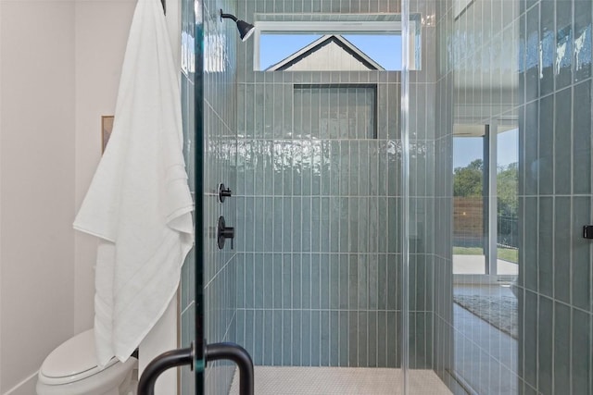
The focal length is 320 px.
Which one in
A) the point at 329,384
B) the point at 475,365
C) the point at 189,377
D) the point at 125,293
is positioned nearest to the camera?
the point at 125,293

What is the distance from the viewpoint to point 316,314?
1.95 metres

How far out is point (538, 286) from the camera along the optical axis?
3.53ft

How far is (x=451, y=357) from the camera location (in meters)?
1.39

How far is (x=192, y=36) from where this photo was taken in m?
0.92

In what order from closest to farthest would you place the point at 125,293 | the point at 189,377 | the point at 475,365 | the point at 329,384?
1. the point at 125,293
2. the point at 189,377
3. the point at 475,365
4. the point at 329,384

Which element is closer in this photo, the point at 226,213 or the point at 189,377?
the point at 189,377

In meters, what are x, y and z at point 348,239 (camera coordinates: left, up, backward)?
(-0.32, -0.26, -1.96)

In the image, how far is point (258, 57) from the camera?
6.53 feet

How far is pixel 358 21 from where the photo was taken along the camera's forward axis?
2018 millimetres

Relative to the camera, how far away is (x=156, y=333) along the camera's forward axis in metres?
0.87

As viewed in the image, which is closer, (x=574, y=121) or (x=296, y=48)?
(x=574, y=121)

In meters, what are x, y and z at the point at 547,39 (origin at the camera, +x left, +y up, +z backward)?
(-0.82, 0.52, -1.04)

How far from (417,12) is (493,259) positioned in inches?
44.5

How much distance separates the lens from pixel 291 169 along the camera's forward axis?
1.93 meters

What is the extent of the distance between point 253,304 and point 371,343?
763mm

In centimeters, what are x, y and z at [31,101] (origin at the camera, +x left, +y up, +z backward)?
(81, 29, -96)

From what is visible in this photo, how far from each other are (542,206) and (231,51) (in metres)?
1.53

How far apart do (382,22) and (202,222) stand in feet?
6.78

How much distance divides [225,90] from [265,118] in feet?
1.51

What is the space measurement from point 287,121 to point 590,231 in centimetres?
147

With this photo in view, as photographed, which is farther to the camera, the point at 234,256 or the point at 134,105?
the point at 234,256

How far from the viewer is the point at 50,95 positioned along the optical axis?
3.09 feet
